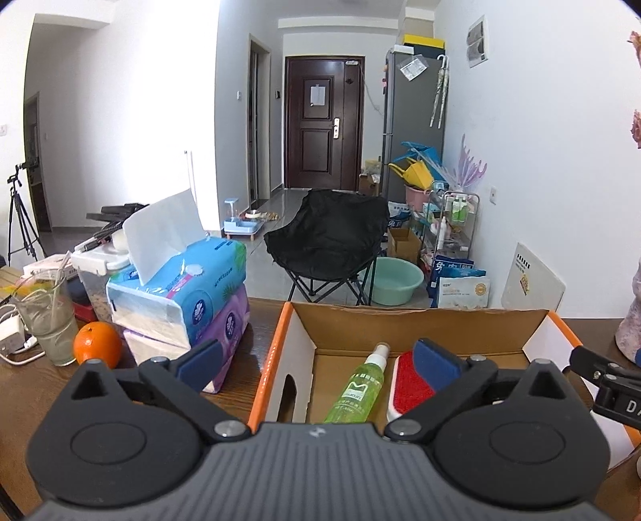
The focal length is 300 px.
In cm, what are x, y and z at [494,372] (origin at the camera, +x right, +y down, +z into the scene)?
(5.7, 3.4, 8.1)

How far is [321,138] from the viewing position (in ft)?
13.686

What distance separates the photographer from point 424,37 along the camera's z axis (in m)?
2.123

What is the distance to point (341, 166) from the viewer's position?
431.9cm

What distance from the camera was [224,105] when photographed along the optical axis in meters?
2.330

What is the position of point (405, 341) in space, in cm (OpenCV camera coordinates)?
(9.7, 8.3, 32.1)

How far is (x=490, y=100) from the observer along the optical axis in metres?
1.397

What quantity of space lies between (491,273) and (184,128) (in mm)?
2559

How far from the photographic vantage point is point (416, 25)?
2413 millimetres

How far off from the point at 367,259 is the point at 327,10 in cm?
370.3

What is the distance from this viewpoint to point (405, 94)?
2313 millimetres

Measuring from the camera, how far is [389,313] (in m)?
0.308

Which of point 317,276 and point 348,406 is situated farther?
point 317,276

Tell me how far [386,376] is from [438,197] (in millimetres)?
1711

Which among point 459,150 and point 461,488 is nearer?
point 461,488

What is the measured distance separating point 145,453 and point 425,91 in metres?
2.933

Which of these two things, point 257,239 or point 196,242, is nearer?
point 196,242
